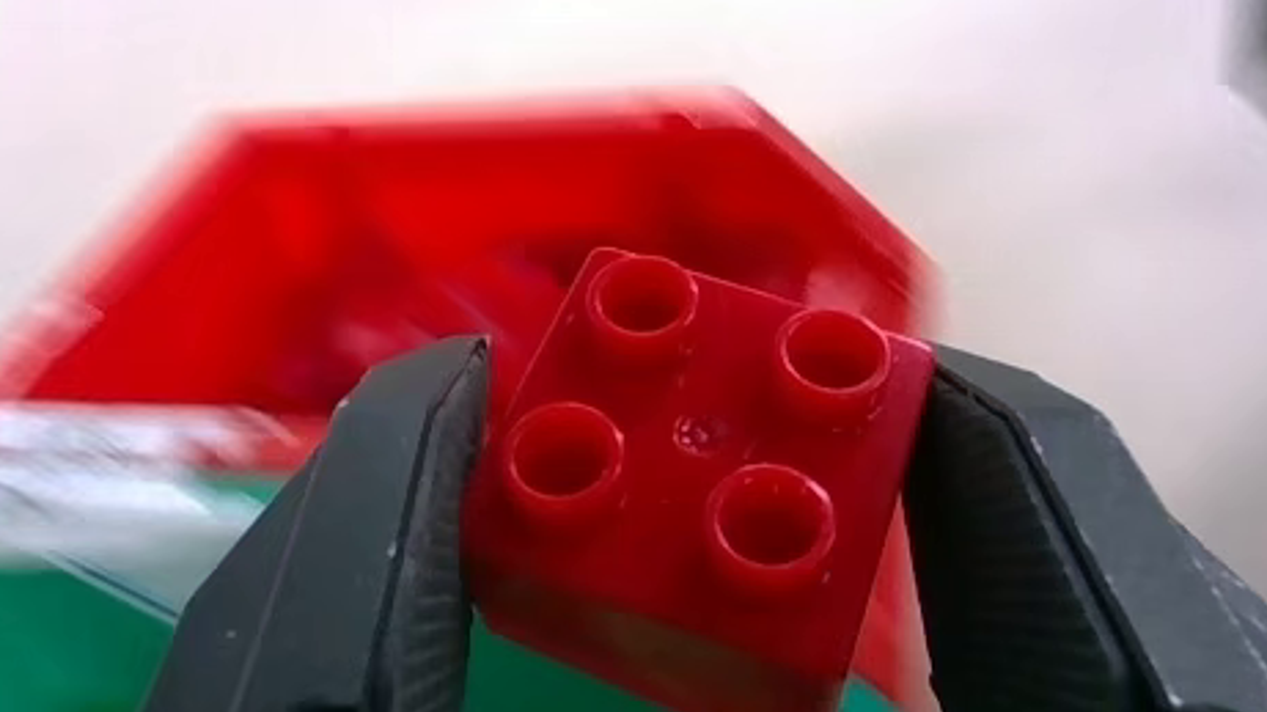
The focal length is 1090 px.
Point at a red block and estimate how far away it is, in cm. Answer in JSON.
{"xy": [682, 498], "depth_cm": 8.6}
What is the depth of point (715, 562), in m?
0.079
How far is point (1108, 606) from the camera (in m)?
0.061
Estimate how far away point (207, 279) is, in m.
0.277
